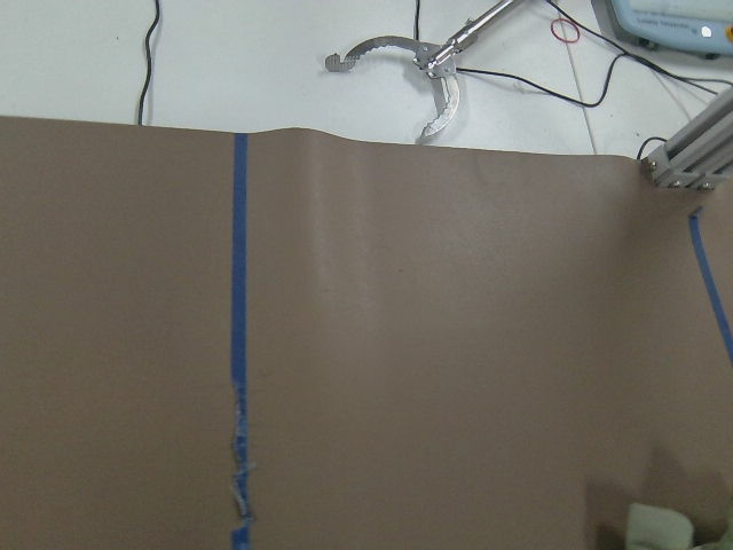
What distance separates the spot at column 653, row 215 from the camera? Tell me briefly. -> The camera is 47 cm from the spot at column 653, row 215.
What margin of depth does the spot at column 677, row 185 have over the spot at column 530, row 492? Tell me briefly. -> 12 cm farther.
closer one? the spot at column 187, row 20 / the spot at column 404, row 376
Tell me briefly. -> That's the spot at column 404, row 376.
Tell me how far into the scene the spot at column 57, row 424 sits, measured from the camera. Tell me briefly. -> The depth is 33 cm.
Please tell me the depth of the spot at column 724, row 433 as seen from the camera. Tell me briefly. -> It's about 40 cm away.
